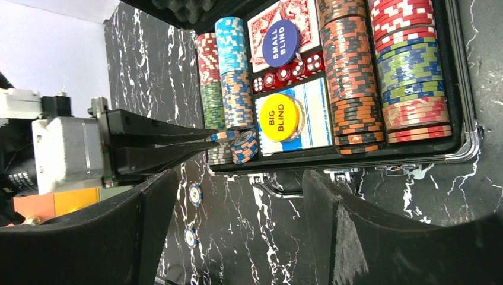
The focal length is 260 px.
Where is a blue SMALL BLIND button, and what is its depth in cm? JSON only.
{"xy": [281, 43], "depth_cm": 26.1}
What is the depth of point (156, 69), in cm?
54.7
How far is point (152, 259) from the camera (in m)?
0.11
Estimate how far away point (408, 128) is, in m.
0.18
